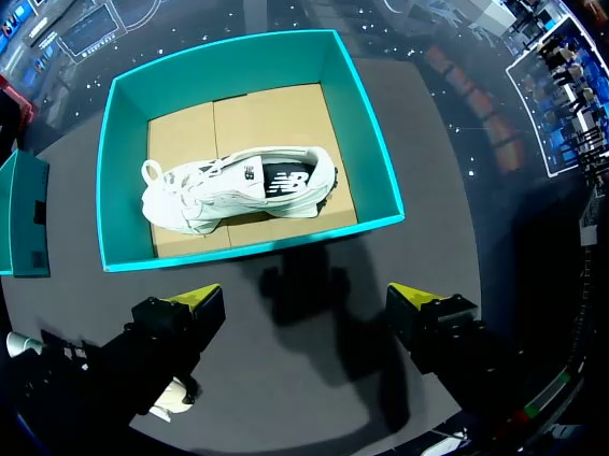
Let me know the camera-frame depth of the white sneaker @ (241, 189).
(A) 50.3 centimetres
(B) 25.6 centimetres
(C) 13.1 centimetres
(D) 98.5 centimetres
(B)
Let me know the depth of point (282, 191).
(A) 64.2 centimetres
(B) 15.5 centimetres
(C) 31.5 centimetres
(C)
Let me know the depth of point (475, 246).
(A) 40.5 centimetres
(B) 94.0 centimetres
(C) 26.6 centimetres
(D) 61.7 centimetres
(A)
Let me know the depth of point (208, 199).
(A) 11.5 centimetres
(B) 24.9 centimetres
(B)
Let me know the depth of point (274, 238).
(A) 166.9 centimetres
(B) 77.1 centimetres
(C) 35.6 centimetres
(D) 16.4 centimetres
(C)
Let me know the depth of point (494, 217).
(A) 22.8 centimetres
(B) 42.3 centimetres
(B)
